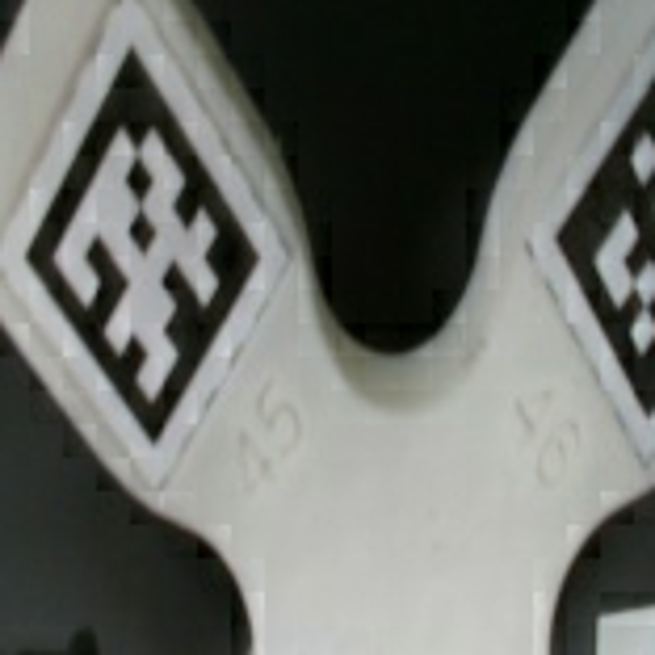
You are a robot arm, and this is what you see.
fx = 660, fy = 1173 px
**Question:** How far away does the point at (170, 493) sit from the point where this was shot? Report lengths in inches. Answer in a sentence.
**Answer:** The point at (170, 493) has a depth from the camera of 3.3 in.

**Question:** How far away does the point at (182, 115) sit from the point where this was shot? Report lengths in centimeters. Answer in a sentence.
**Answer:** The distance between the lens and the point at (182, 115) is 7.7 cm.

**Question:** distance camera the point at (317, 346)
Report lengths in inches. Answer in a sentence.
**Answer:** From the lens, the point at (317, 346) is about 3.2 in away.

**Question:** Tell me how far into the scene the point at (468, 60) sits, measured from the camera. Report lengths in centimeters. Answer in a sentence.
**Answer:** Along the camera's viewing axis, the point at (468, 60) is 11.6 cm out.

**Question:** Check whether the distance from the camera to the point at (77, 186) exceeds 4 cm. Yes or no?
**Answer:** Yes.

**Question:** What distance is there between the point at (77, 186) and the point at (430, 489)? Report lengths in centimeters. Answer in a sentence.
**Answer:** The distance separating the point at (77, 186) and the point at (430, 489) is roughly 4.8 cm.

